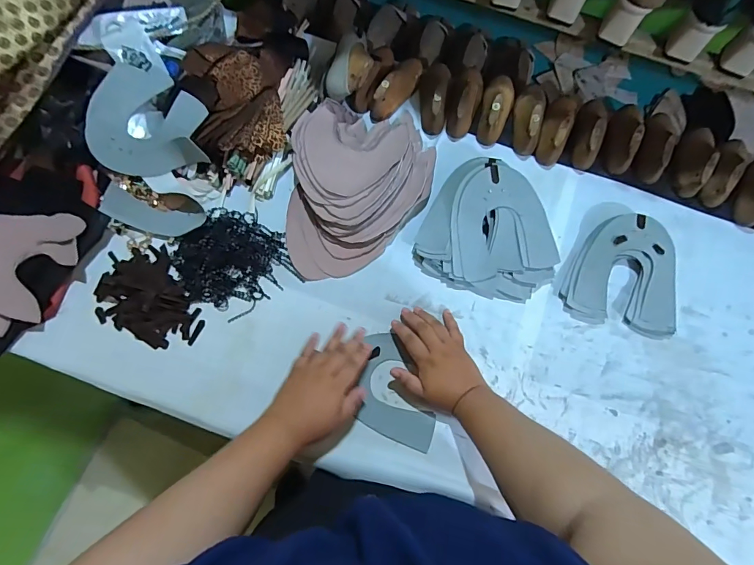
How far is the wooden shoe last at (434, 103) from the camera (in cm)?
69.6
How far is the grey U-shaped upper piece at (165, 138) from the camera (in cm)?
65.0
